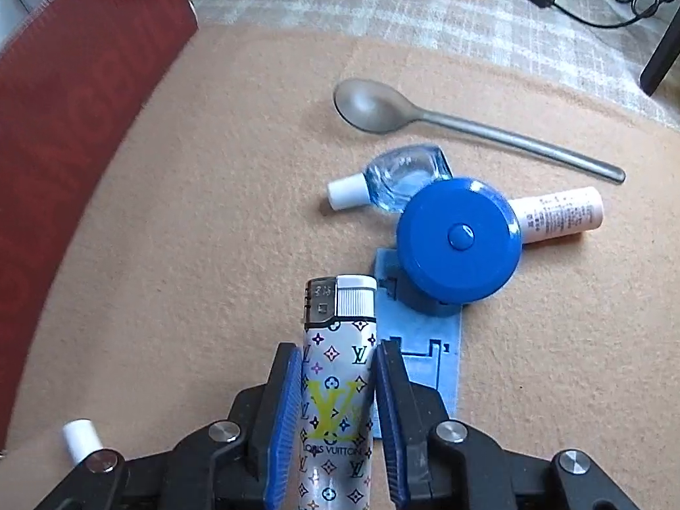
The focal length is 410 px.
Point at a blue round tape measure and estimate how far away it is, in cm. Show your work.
Pixel: (457, 230)
Endpoints: (446, 179), (470, 301)
Size in pixels = √((470 − 446)² + (301 − 179)²) = 124 px
True size ≈ 4.8 cm
Distance from the camera = focal length × true size ÷ size in pixels = 410 × 4.8 ÷ 124 = 15.9 cm
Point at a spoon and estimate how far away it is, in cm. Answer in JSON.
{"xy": [369, 106], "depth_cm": 19.6}
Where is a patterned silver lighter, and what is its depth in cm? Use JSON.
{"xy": [340, 305], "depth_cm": 11.5}
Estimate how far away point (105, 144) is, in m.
0.201
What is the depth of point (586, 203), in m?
0.156
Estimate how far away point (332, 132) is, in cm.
20.5
